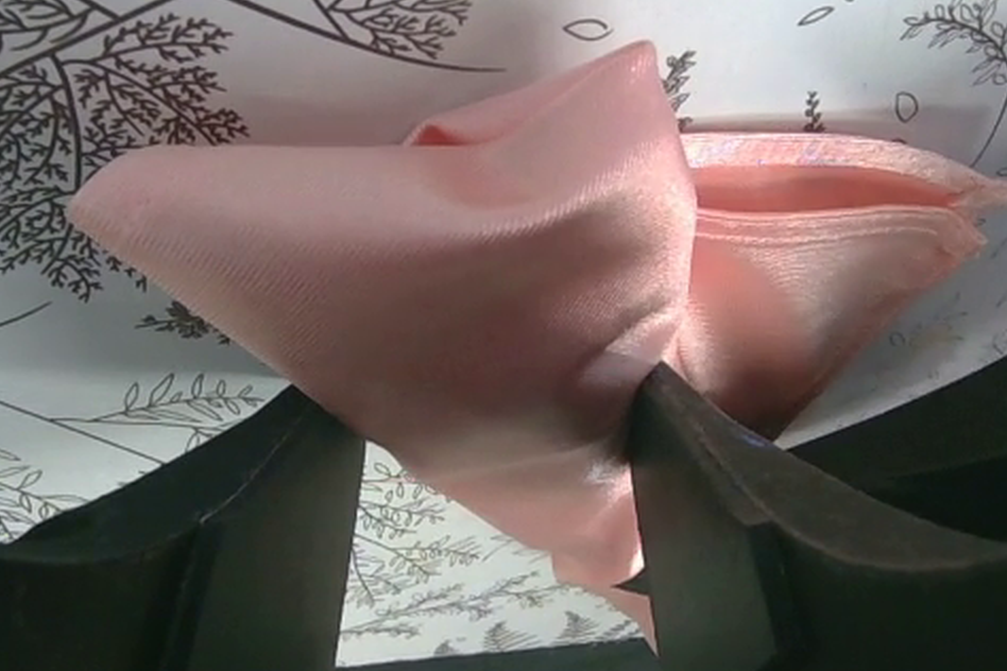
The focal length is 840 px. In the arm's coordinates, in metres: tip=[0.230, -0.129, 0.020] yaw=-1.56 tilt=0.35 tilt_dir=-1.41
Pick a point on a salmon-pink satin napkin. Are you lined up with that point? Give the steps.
Salmon-pink satin napkin: pixel (472, 287)
Spot straight below the gripper: (494, 369)
Error right in the image ≈ -0.008 m
Error up in the image ≈ 0.040 m
Image right, in the arm's axes = (cos(yaw), sin(yaw)) = (cos(-1.56), sin(-1.56)) = (0.011, -1.000)
Image up, in the arm's axes = (-sin(yaw), cos(yaw)) = (1.000, 0.011)
Move = error right * image right + error up * image up = -0.008 * (0.011, -1.000) + 0.040 * (1.000, 0.011) = (0.040, 0.008) m
New position = tip + move = (0.230, -0.129) + (0.040, 0.008) = (0.270, -0.121) m
Distance to move = sqrt(0.040^2 + 0.008^2) = 0.041 m
Lined up (within 0.02 m)? 0.041 >= 0.02, so no
